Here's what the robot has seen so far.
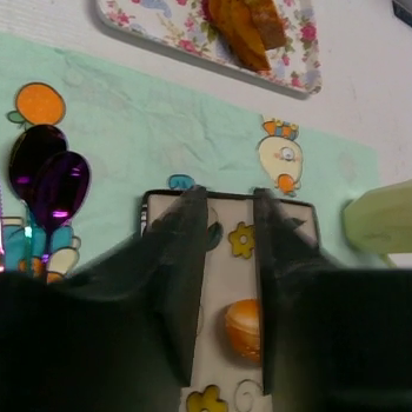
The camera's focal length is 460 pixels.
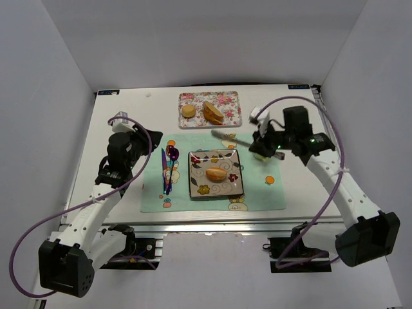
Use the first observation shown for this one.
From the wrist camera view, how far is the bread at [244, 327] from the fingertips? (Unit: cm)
About 25.4 cm.

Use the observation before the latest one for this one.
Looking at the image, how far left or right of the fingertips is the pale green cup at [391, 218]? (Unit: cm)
Right: 16.0 cm.

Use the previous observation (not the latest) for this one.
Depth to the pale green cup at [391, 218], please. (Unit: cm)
About 49.8 cm.

